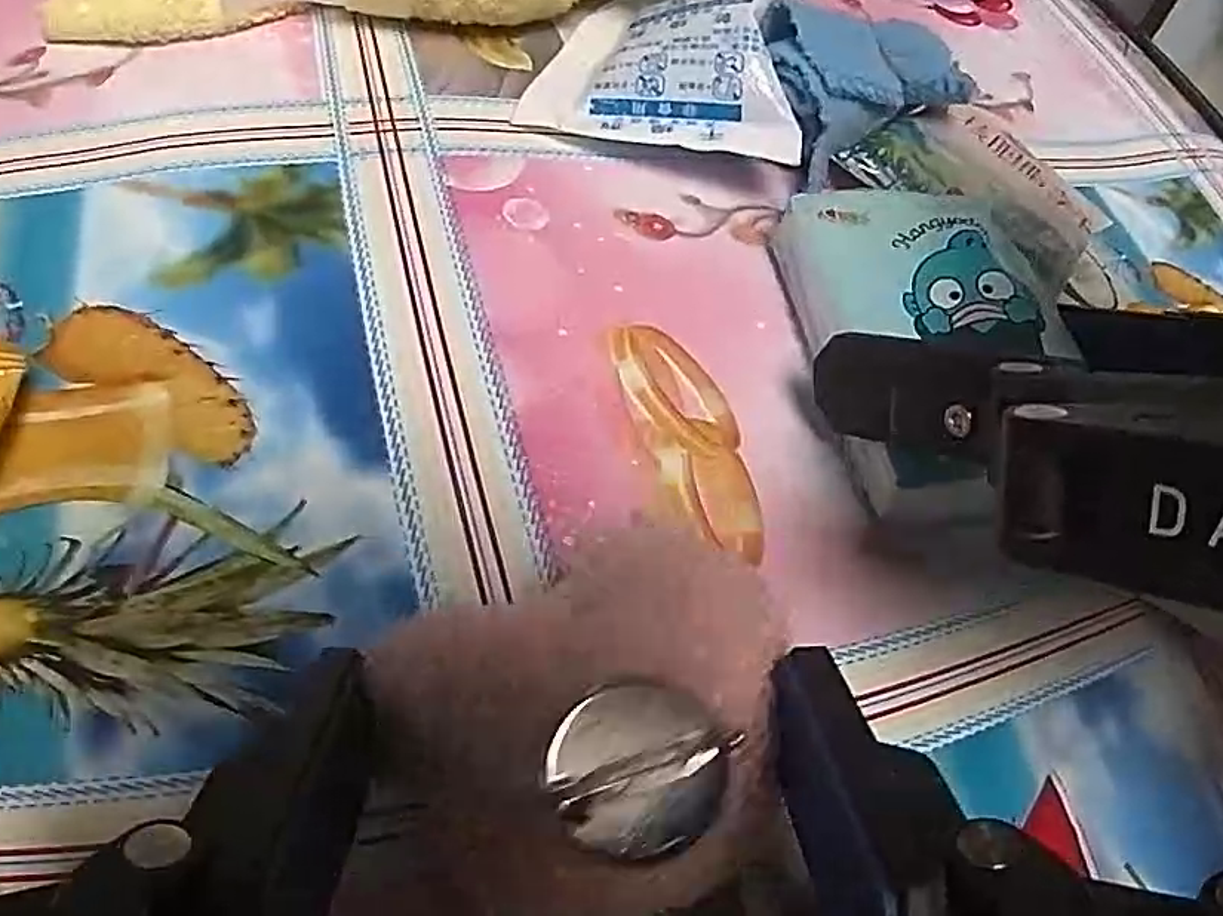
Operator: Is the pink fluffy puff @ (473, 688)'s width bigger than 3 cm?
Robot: yep
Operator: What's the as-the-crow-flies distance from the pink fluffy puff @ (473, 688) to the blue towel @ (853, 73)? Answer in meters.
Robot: Around 0.173 m.
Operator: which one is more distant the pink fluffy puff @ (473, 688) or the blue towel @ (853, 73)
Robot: That's the blue towel.
